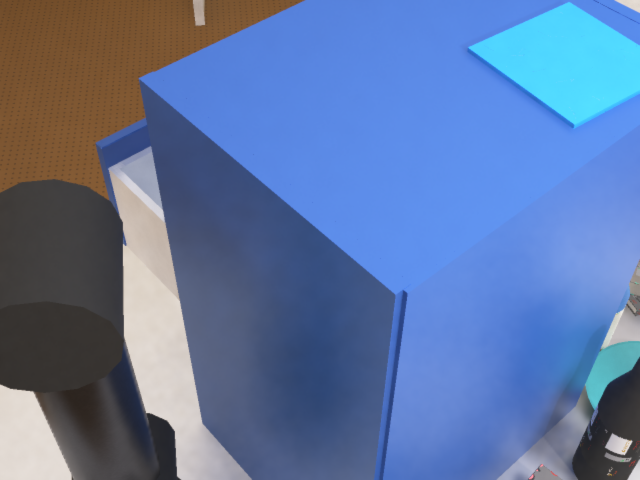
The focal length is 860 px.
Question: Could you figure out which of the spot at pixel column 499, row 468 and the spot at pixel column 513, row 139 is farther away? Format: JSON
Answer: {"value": "spot at pixel column 499, row 468"}

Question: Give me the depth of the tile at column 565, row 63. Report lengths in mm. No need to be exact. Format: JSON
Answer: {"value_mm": 629}

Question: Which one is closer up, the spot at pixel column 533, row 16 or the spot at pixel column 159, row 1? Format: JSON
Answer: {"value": "spot at pixel column 533, row 16"}

